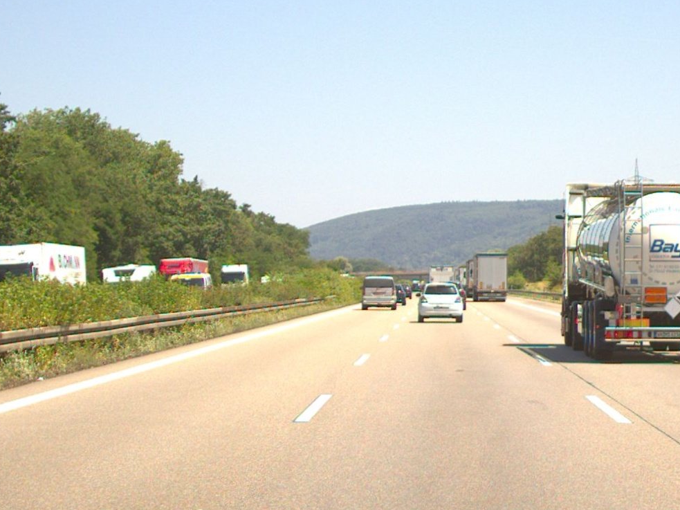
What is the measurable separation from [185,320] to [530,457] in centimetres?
3676

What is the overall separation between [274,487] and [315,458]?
261cm

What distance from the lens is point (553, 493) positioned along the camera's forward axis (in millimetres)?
16784

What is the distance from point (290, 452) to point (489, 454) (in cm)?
172

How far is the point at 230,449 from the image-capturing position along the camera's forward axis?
2059cm

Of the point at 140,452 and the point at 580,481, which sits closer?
the point at 580,481

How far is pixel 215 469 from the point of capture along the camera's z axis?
18.8 meters

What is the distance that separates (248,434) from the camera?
74.9 ft

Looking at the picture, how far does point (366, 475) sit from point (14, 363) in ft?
55.3

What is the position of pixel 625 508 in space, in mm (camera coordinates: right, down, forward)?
(1893, 1672, 15676)

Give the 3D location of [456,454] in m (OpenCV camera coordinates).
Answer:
(1.01, 1.72, 20.52)

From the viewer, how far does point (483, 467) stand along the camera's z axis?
19.0 meters

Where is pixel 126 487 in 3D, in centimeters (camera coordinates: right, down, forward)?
(-153, 166, 1710)

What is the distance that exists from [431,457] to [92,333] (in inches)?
924

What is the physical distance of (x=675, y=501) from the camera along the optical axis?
1611cm

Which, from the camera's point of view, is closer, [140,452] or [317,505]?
[317,505]

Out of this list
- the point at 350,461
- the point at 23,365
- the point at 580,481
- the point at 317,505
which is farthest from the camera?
the point at 23,365

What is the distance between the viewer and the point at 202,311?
6076 centimetres

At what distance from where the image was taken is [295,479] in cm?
1811

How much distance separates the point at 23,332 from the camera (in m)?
35.6

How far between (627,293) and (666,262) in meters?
5.54

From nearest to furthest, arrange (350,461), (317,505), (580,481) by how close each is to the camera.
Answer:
1. (317,505)
2. (580,481)
3. (350,461)

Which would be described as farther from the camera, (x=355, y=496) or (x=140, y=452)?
(x=140, y=452)
